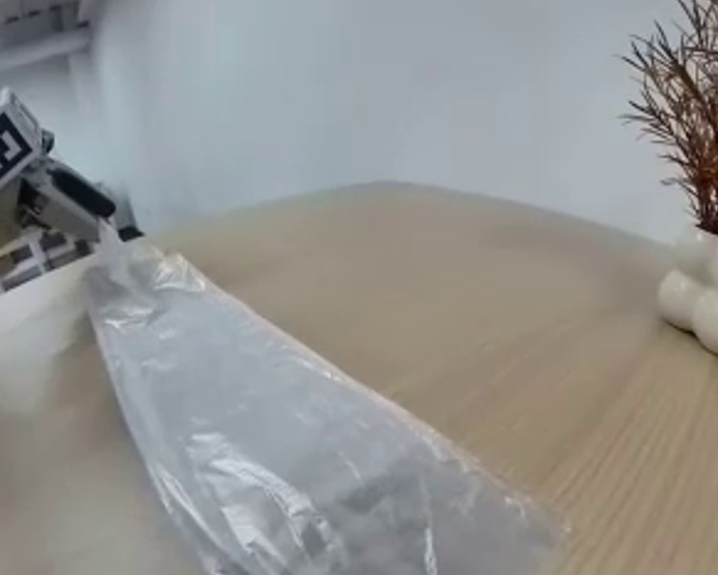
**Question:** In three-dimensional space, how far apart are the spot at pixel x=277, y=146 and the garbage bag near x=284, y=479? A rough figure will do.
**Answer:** 137 centimeters.

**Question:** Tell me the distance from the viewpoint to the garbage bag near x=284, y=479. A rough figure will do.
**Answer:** 13 centimeters.

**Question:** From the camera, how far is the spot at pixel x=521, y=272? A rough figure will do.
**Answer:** 35 centimeters.

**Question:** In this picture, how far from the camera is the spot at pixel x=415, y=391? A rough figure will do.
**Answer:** 19 centimeters.

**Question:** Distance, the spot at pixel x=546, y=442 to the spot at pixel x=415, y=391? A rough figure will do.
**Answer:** 7 centimeters.

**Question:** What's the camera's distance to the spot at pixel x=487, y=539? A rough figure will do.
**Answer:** 10 centimeters.

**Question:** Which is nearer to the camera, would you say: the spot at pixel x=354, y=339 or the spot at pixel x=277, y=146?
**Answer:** The spot at pixel x=354, y=339.

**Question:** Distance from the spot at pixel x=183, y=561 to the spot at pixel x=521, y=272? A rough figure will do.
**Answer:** 35 centimeters.

